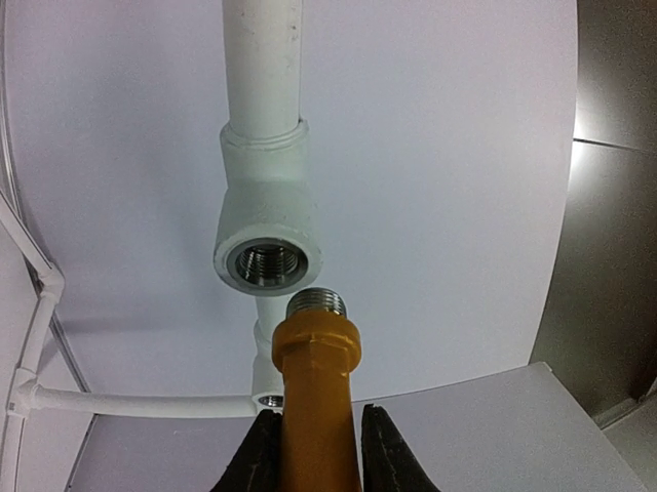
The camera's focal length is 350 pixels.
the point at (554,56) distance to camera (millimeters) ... 447
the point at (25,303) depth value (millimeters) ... 390
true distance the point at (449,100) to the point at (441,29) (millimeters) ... 107
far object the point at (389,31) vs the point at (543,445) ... point at (543,445)
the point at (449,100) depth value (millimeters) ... 457
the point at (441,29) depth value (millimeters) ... 415
